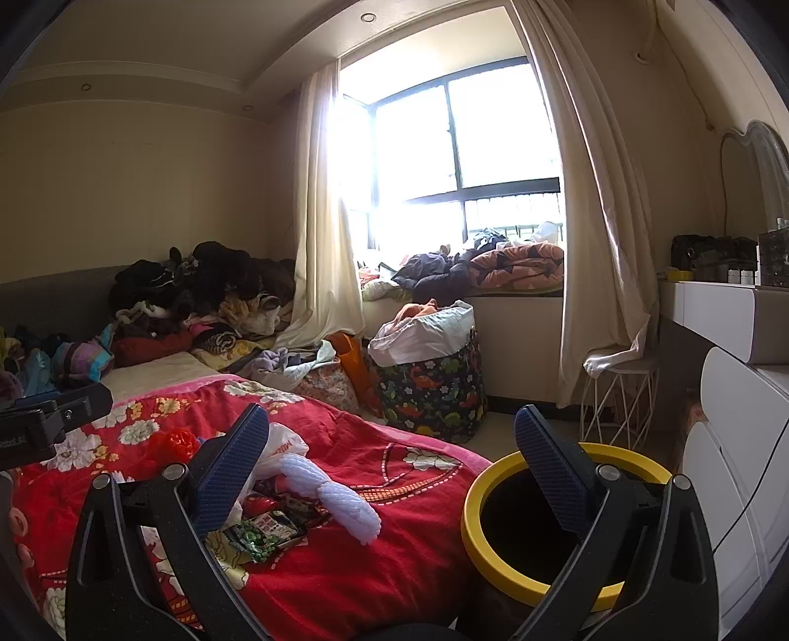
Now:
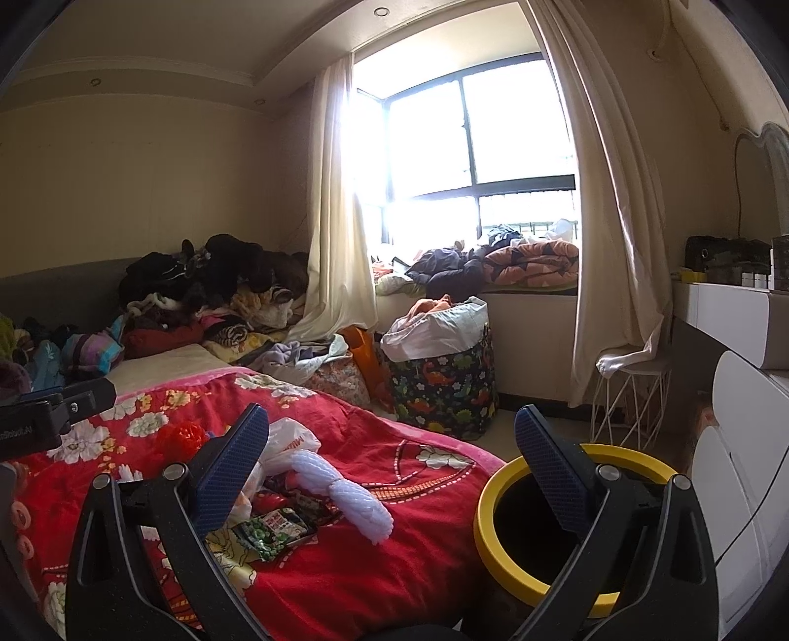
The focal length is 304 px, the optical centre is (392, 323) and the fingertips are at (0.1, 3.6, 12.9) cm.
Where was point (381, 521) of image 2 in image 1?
[369, 522]
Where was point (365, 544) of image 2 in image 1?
[354, 545]
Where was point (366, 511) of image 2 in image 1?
[354, 511]
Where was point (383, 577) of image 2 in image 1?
[373, 577]
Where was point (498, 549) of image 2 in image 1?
[486, 548]
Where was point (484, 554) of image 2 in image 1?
[472, 554]
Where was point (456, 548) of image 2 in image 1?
[445, 548]
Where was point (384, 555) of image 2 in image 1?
[373, 555]
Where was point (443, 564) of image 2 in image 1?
[432, 564]
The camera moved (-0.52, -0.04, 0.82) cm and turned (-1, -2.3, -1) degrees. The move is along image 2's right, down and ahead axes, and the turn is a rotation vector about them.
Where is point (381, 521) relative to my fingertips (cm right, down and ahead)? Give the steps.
Same point in image 1: (369, 522)
Lens distortion: too large to triangulate
Depth ≈ 23.9 cm
Right of the camera ≈ -1.0 cm
Down from the camera ≈ 18.5 cm
From the fingertips = (right, down, depth) − fingertips = (-1.0, 18.5, 23.9) − (0.1, 3.6, 12.9) = (-1.1, 14.9, 11.0) cm
Between the fingers? no
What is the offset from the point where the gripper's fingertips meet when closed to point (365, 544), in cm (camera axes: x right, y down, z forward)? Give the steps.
Same point in image 1: (354, 545)
Lens distortion: too large to triangulate
Depth ≈ 23.9 cm
Right of the camera ≈ -2.6 cm
Down from the camera ≈ 21.7 cm
From the fingertips = (right, down, depth) − fingertips = (-2.6, 21.7, 23.9) − (0.1, 3.6, 12.9) = (-2.7, 18.1, 11.0) cm
Between the fingers? no
